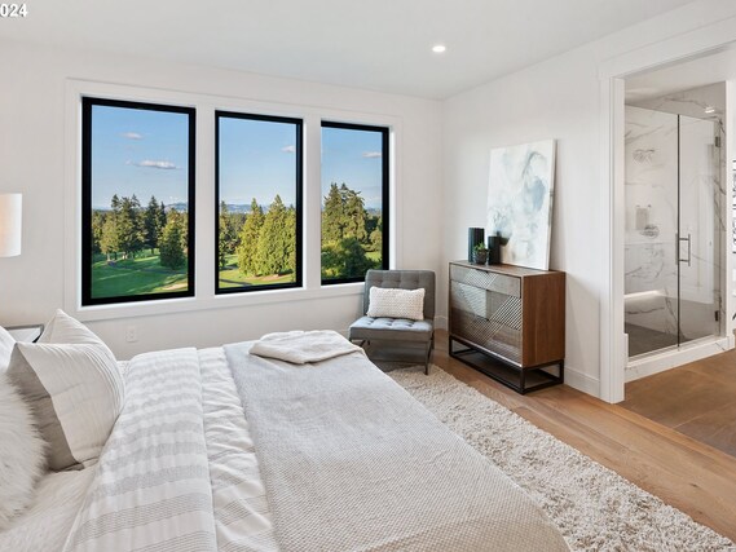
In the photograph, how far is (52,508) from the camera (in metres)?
1.15

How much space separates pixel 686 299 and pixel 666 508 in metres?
2.83

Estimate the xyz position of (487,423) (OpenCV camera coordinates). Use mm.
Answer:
(748, 924, 2769)

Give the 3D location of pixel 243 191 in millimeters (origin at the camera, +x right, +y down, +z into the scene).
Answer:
(-1140, -775, 4147)

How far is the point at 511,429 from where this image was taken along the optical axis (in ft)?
8.78

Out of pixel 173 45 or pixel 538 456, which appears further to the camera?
pixel 173 45

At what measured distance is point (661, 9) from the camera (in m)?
2.56

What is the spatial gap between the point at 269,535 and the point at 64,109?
3532 millimetres

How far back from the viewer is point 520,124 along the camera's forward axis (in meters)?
3.74

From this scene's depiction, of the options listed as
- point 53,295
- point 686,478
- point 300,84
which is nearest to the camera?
point 686,478

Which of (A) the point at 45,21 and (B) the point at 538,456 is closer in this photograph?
(B) the point at 538,456

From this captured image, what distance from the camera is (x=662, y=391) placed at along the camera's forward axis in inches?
130

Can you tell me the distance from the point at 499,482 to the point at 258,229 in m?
3.49

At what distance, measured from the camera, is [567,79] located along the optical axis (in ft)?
10.8

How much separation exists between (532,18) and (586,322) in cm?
210

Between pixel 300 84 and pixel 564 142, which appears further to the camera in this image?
pixel 300 84

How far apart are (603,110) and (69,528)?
11.4 feet

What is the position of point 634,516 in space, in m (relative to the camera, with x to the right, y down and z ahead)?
(1.14, 1.03, 1.87)

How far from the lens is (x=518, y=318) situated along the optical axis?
3247 mm

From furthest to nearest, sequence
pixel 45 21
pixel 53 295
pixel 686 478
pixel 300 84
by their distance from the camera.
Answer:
pixel 300 84 → pixel 53 295 → pixel 45 21 → pixel 686 478

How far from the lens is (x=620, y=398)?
10.2 ft

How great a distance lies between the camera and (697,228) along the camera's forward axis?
4.06 metres

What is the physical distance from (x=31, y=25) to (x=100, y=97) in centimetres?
62
